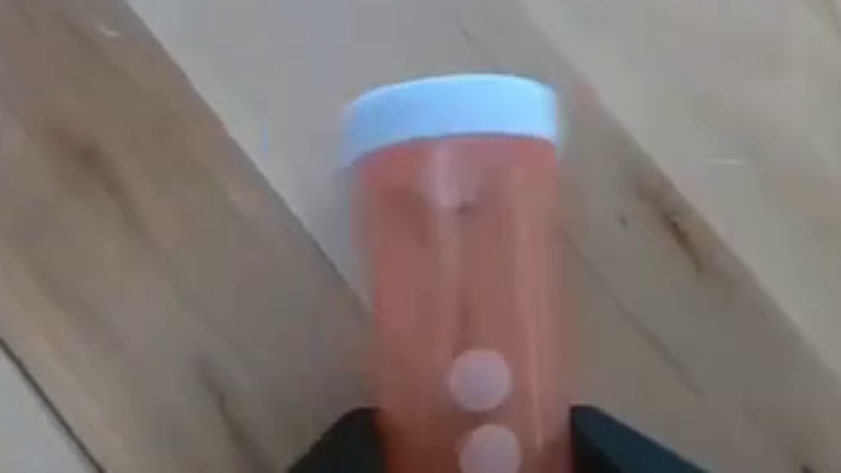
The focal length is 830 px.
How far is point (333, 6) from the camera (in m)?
0.114
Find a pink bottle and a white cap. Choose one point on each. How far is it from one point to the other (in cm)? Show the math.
Pink bottle: pixel (461, 361), depth ≈ 9.2 cm
White cap: pixel (448, 113), depth ≈ 9.2 cm
Gap across the image ≈ 2.8 cm
Depth gap = 9.2 - 9.2 = 0.0 cm
Total distance = √(gap across the image² + depth gap²) = √(2.8² + 0.0²) = 2.8 cm
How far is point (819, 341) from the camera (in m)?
0.106
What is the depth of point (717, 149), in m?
0.109
